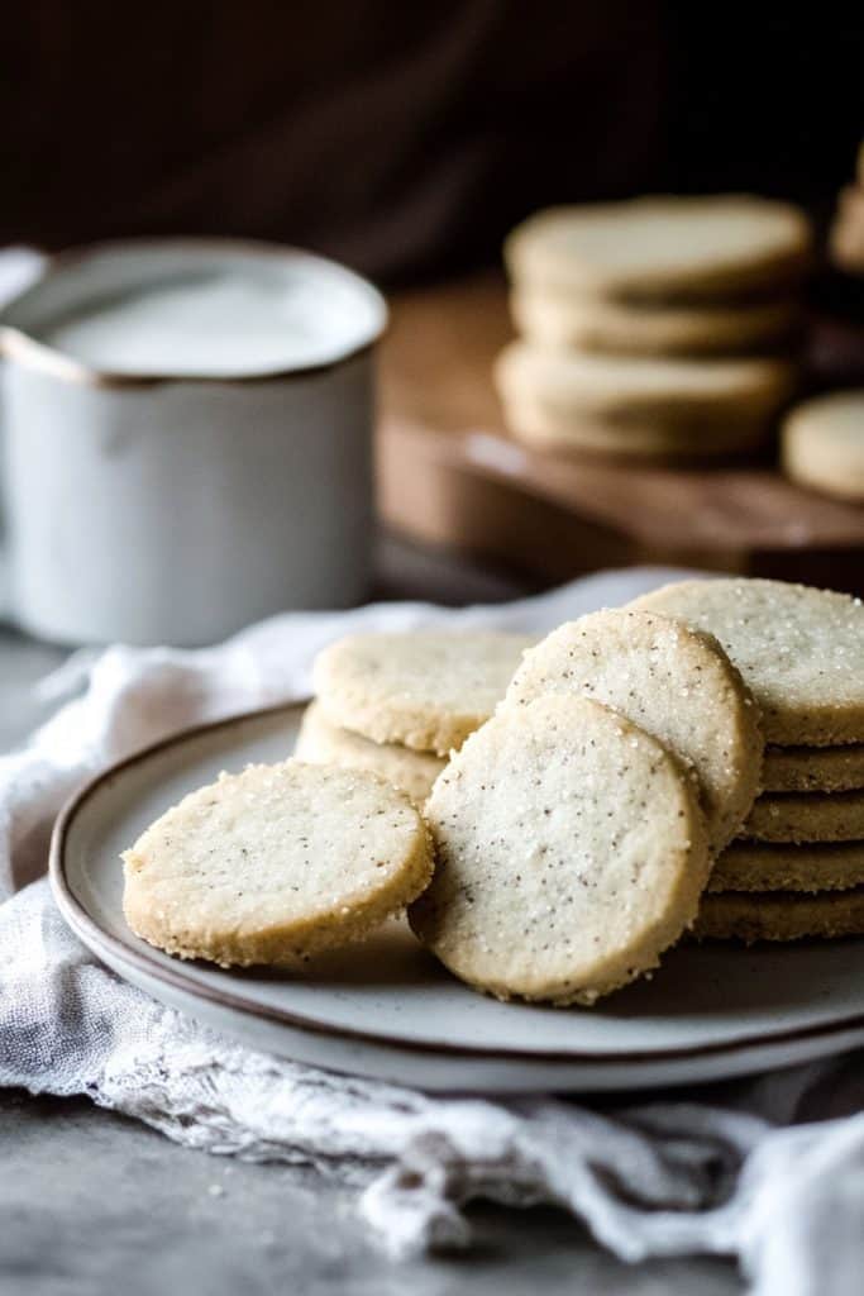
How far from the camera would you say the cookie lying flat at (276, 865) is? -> 52.7 centimetres, roughly.
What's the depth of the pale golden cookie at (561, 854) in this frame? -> 51.8 centimetres.
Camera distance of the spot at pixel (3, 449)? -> 75.5 centimetres.
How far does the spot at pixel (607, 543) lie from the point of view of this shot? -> That's 77.0 centimetres.
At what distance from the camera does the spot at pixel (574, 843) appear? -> Depth: 51.8 centimetres.
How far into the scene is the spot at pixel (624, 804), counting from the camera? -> The depth is 51.8 centimetres.
